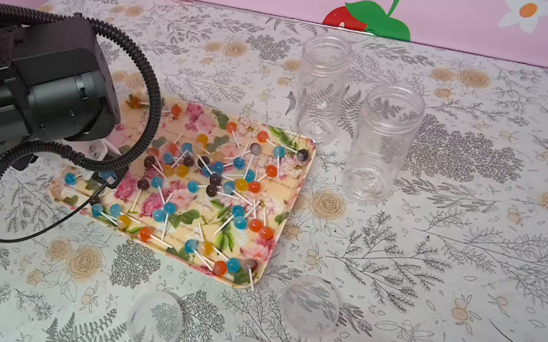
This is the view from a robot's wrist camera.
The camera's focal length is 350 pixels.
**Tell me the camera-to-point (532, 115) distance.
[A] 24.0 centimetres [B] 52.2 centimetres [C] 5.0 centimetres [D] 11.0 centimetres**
B

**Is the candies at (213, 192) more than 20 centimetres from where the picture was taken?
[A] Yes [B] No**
A

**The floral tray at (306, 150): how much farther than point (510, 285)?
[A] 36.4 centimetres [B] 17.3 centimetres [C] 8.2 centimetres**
C

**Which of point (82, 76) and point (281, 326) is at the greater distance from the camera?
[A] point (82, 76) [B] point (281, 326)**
B

